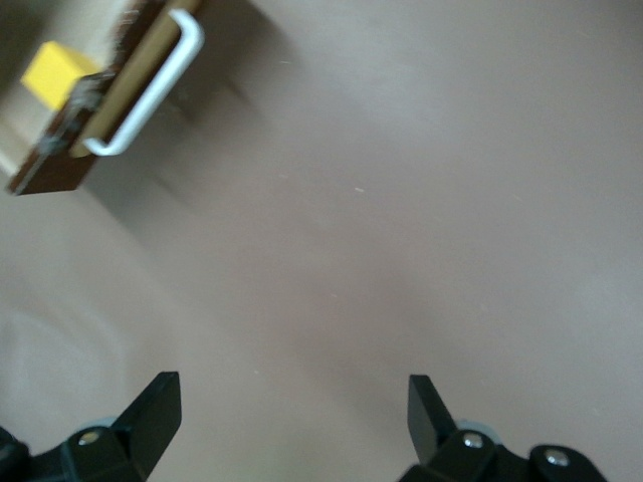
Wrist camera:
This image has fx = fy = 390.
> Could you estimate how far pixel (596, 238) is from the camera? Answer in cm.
~45.8 centimeters
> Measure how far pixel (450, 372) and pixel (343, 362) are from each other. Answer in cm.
~14.6 centimeters
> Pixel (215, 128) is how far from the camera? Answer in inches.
~20.9 inches
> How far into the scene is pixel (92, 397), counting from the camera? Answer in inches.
~25.5 inches
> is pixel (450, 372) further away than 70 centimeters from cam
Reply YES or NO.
NO
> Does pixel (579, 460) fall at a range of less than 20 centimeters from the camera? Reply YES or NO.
YES
